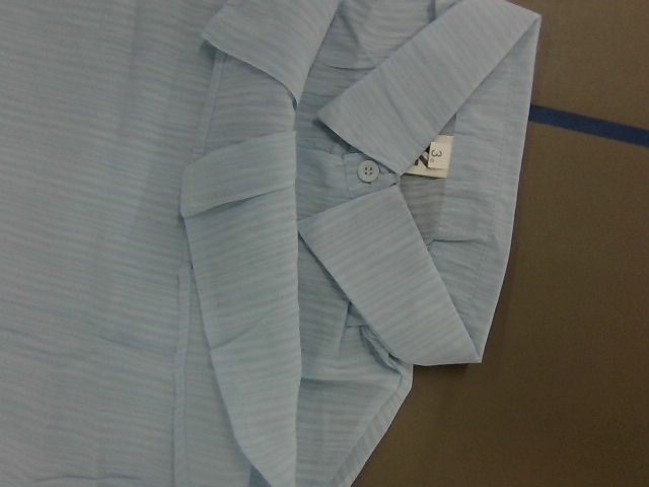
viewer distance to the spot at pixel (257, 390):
26.1 centimeters
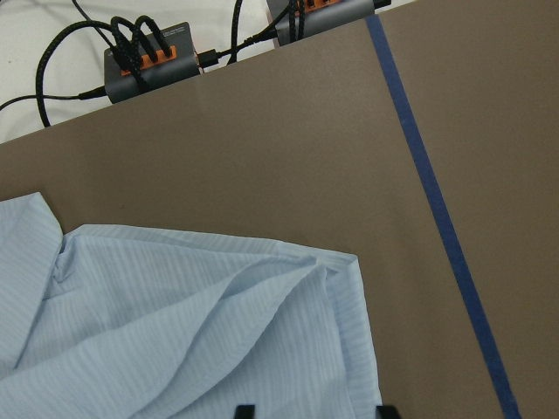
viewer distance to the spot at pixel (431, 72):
28.7 centimeters
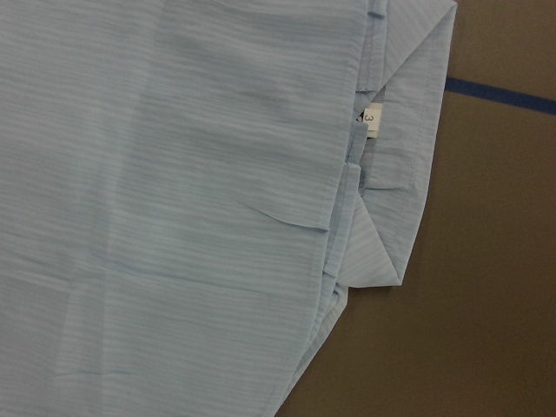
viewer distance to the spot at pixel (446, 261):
28.4 centimeters
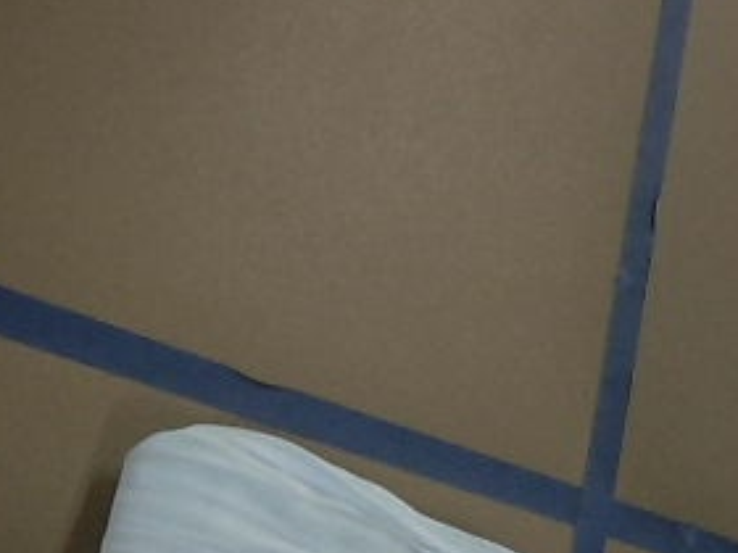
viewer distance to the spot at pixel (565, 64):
32.6 centimeters
